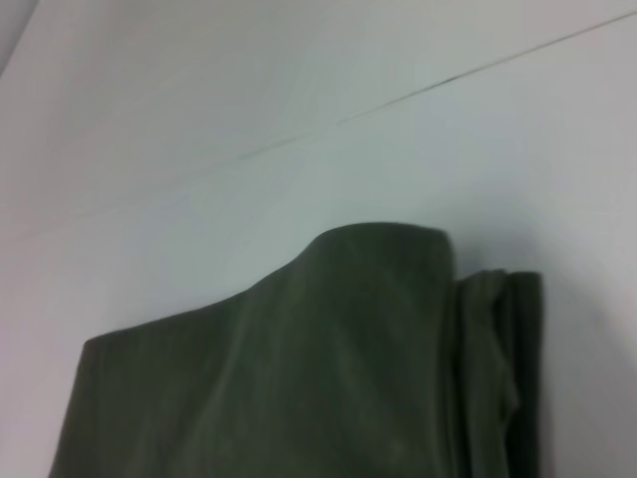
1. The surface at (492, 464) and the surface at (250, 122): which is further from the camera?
the surface at (250, 122)
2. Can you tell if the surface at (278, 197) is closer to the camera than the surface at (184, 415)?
no
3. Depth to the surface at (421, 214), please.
about 29.4 cm
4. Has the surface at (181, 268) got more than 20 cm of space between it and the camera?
yes
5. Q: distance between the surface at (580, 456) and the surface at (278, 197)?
about 22.3 cm
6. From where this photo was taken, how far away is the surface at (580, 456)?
about 20.3 cm
